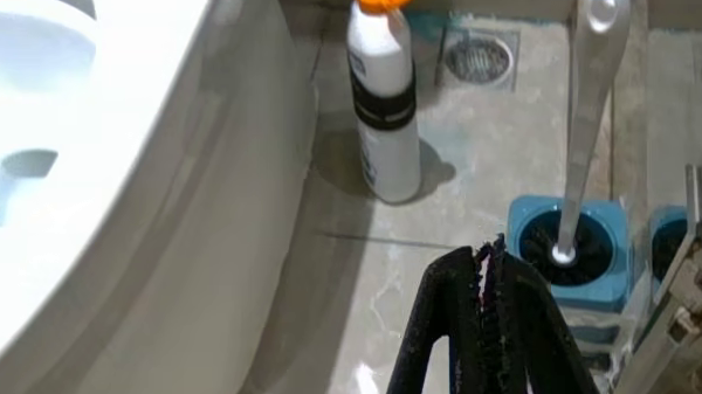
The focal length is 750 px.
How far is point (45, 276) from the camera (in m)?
0.377
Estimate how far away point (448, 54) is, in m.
0.977
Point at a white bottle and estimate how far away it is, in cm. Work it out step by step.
Position in the image: (383, 77)
Edge pixels: (352, 90), (414, 89)
Size in the image = √((414 - 352)² + (90 - 89)²) = 62 px
Real size ≈ 6.0 cm
Distance = focal length × real size / size in the image = 750 × 6.0 / 62 = 72.6 cm
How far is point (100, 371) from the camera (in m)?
0.523
